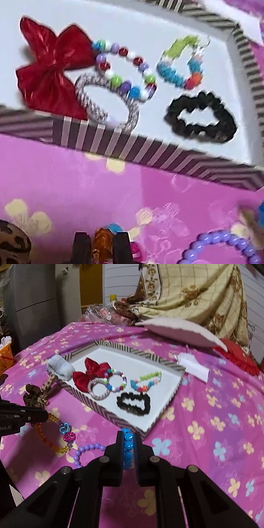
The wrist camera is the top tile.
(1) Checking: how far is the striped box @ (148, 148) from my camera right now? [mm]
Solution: Roughly 196 mm from the viewpoint.
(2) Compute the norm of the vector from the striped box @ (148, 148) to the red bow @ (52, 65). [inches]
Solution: Close to 4.2 in.
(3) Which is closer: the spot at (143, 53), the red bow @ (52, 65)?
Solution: The red bow @ (52, 65), by the look of it.
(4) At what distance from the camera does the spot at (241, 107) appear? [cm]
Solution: The depth is 29.3 cm.
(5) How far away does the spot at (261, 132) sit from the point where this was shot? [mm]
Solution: 252 mm, roughly.
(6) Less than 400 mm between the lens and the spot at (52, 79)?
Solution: yep
